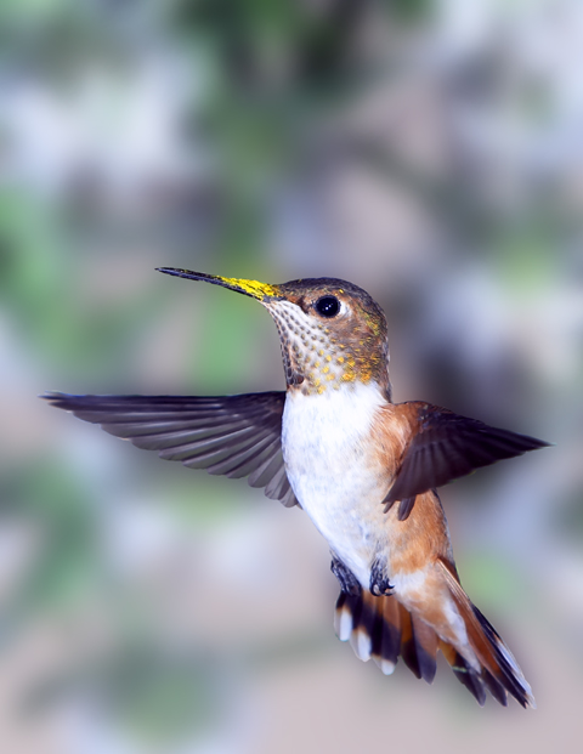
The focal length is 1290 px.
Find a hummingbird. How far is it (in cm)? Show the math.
Pixel: (345, 475)
Endpoints: (170, 267), (535, 704)
Size in the image = sqrt((535 - 170)**2 + (704 - 267)**2) = 569 px
True size ~ 7.6 cm
Distance from the camera = focal length * true size / size in the image = 1290 * 7.6 / 569 = 17.2 cm
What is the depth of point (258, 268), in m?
0.248
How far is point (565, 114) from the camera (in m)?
0.250
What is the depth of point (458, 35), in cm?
24.9
